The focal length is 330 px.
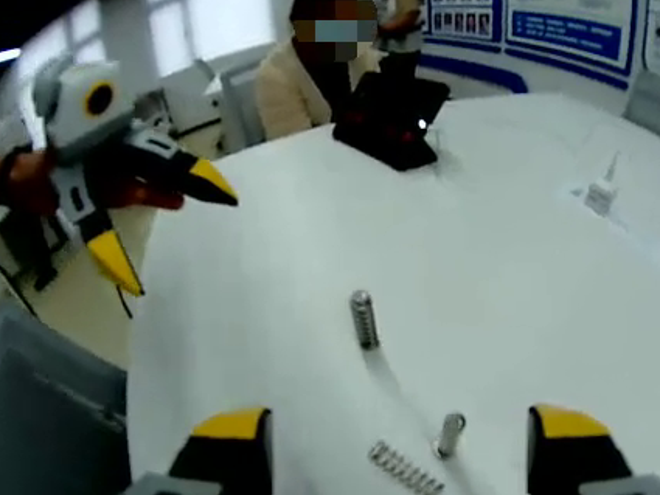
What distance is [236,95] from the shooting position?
1.016m

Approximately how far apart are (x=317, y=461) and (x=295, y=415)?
0.039 meters

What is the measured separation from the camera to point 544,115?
0.610 meters

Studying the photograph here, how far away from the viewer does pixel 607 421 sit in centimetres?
14.1

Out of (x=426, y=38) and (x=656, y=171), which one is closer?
(x=656, y=171)

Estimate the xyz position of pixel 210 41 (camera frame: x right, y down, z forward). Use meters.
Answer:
(-1.656, -2.554, 3.339)

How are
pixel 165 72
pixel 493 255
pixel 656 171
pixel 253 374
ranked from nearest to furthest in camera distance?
pixel 253 374 → pixel 493 255 → pixel 656 171 → pixel 165 72

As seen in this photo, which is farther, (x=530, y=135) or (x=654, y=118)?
(x=654, y=118)

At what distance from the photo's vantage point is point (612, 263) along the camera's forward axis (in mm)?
247

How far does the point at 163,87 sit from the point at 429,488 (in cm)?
454.4

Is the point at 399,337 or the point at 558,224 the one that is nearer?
the point at 399,337

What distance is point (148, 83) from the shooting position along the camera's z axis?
3.338m

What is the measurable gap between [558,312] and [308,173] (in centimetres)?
40.4

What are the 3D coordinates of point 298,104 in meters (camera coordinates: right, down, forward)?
(-0.099, -0.387, 0.833)

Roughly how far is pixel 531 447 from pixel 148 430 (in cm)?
28.0

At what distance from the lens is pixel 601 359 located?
0.179 meters

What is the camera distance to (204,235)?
1.402 feet

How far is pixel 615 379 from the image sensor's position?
0.532ft

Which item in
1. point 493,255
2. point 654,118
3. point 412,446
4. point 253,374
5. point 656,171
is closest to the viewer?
point 412,446

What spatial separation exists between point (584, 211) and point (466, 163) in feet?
0.633

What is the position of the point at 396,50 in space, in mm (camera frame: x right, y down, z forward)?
(374, -1315, 1853)

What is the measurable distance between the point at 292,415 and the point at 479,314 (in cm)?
17.0

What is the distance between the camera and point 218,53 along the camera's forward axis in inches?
136.24
